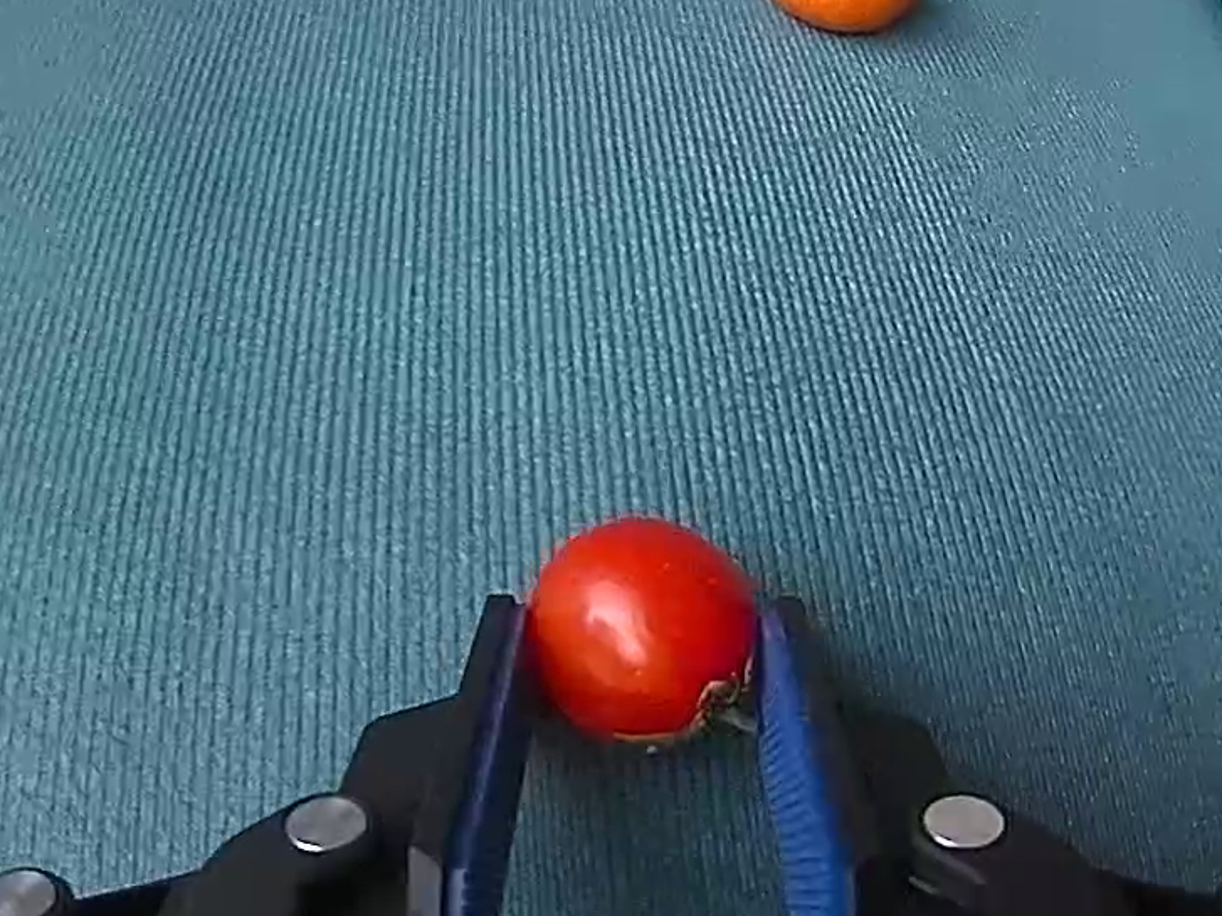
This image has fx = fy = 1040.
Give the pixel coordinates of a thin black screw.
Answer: not in frame
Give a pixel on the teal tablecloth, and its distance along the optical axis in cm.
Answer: 145,281, 15.6 cm
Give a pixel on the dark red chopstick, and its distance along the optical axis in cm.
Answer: no dark red chopstick in this image
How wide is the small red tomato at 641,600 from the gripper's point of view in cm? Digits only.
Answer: 2.7
